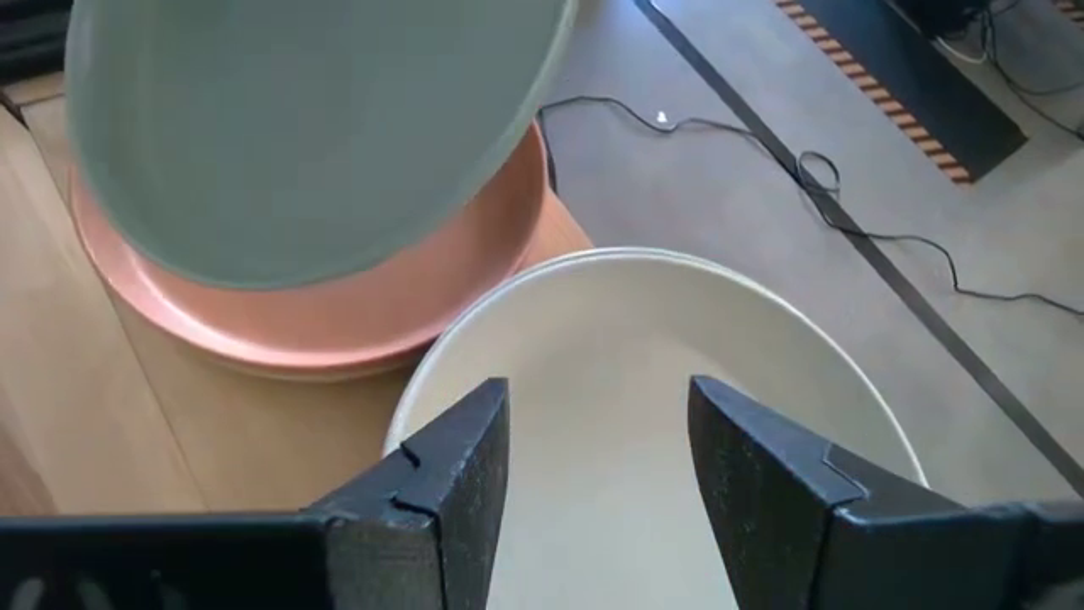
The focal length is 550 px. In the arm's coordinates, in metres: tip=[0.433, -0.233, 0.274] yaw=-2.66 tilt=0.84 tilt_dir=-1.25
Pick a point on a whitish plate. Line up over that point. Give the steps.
Whitish plate: at (659, 399)
Going straight down, the gripper lands at: (529, 483)
Gap right in the picture ≈ 0.053 m
Gap up in the picture ≈ 0.034 m
Picture right, in the arm's axes = (cos(yaw), sin(yaw)) = (cos(-2.66), sin(-2.66)) = (-0.886, -0.463)
Picture up, in the arm's axes = (-sin(yaw), cos(yaw)) = (0.463, -0.886)
Move = gap right × picture right + gap up × picture up = 0.053 × (-0.886, -0.463) + 0.034 × (0.463, -0.886) = (-0.031, -0.055) m
Target = tip + move = (0.433, -0.233) + (-0.031, -0.055) = (0.402, -0.288) m
Distance to move = √((-0.031)² + (-0.055)²) = 0.063 m
Lined up already (within 0.02 m)? 0.063 ≥ 0.02, so no
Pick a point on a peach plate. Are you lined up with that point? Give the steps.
Peach plate: at (322, 314)
Going straight down, the gripper lands at: (529, 483)
Gap right in the picture ≈ -0.088 m
Gap up in the picture ≈ 0.071 m
Picture right, in the arm's axes = (cos(yaw), sin(yaw)) = (cos(-2.66), sin(-2.66)) = (-0.886, -0.463)
Picture up, in the arm's axes = (-sin(yaw), cos(yaw)) = (0.463, -0.886)
Move = gap right × picture right + gap up × picture up = -0.088 × (-0.886, -0.463) + 0.071 × (0.463, -0.886) = (0.111, -0.022) m
Target = tip + move = (0.433, -0.233) + (0.111, -0.022) = (0.544, -0.255) m
Distance to move = √(0.111² + (-0.022)²) = 0.113 m
Lined up (within 0.02 m)? 0.113 ≥ 0.02, so no
